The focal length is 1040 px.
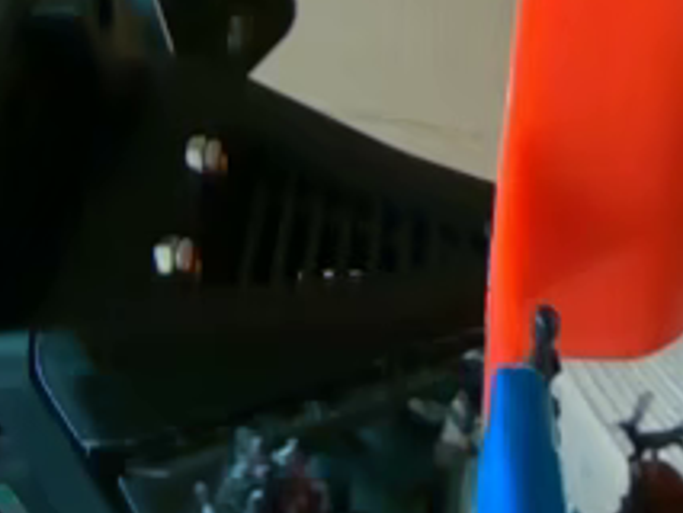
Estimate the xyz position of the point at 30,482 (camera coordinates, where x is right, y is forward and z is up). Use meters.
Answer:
(-0.044, 0.163, -0.032)

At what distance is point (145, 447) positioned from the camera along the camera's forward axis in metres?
0.16

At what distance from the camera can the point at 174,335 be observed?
0.471 feet

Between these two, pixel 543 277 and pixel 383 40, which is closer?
pixel 543 277

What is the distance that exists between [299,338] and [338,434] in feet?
0.07

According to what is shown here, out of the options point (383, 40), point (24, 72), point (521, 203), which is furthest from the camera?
point (383, 40)

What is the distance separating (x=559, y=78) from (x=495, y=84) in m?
0.77

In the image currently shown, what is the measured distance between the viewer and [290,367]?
0.15m

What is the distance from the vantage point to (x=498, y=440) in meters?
0.08

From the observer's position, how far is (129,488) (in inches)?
6.42

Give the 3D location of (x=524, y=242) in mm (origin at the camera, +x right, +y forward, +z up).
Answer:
(23, 129, 2)

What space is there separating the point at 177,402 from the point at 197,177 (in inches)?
1.33

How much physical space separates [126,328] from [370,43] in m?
0.72

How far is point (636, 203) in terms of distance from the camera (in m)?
0.13

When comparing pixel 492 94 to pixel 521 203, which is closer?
pixel 521 203

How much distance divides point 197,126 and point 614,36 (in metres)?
0.07

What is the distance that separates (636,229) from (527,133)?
0.02 meters

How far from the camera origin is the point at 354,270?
163 millimetres

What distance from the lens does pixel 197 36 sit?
0.636 ft

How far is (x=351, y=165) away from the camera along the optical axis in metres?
0.17

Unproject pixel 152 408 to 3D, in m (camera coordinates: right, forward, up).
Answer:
(-0.025, 0.150, -0.020)

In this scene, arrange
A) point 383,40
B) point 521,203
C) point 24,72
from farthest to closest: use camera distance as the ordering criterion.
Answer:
1. point 383,40
2. point 24,72
3. point 521,203

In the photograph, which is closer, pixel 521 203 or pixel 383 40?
pixel 521 203
